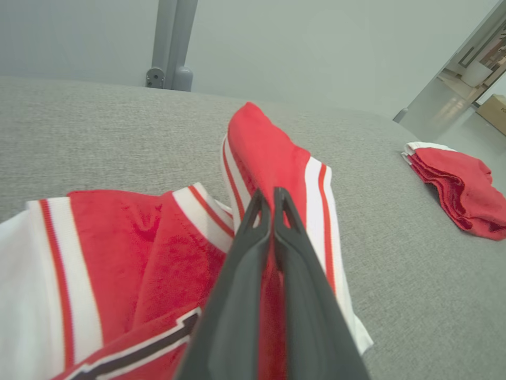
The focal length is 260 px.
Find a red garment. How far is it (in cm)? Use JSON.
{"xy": [476, 206], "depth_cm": 34.6}
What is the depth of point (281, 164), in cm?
11.1
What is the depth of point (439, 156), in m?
0.386
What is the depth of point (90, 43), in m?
0.455
